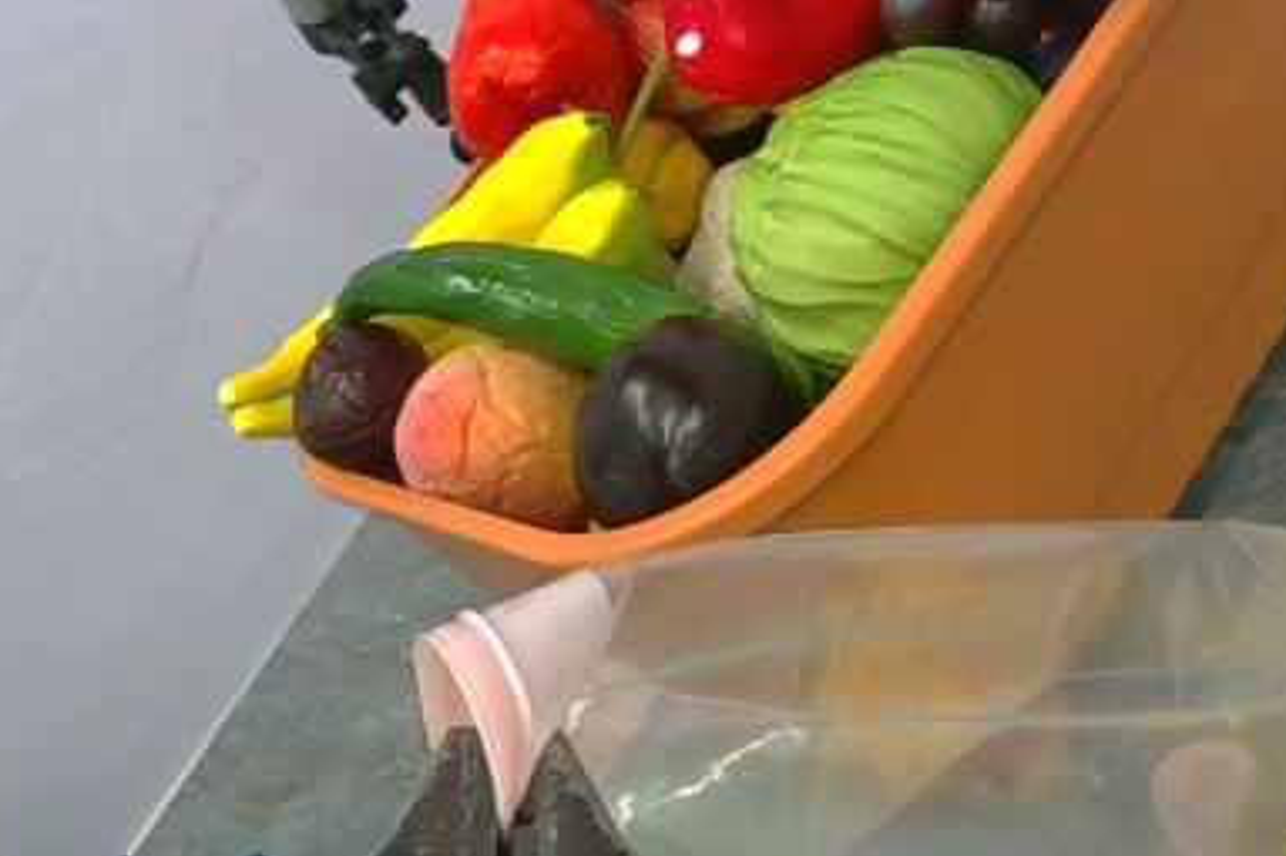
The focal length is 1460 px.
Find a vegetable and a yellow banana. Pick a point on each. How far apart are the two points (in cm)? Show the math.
Vegetable: pixel (881, 152), depth ≈ 36.0 cm
Yellow banana: pixel (555, 159), depth ≈ 44.1 cm
Difference across the image ≈ 8.2 cm
Depth difference = 44.1 − 36.0 = 8.1 cm
Distance = √(difference across the image² + depth difference²) = √(8.2² + 8.1²) = 11.5 cm
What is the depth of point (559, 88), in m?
0.459
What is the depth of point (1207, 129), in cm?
39.4
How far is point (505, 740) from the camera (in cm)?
13.6
